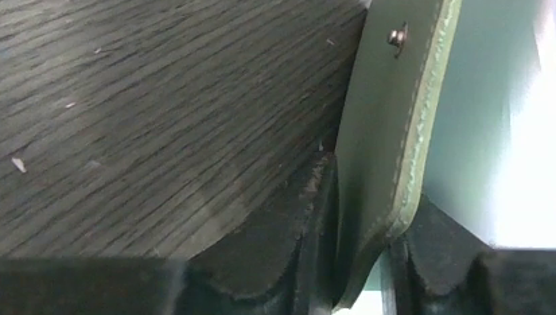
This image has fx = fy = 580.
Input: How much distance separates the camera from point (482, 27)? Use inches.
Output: Roughly 5 inches from the viewpoint.
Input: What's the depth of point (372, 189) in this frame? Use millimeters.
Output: Estimated at 115 millimeters.
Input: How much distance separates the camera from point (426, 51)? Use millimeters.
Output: Approximately 106 millimeters.
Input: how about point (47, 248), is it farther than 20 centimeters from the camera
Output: No.
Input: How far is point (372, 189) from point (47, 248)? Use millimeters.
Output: I get 61 millimeters.
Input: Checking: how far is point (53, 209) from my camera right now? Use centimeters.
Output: Estimated at 11 centimeters.
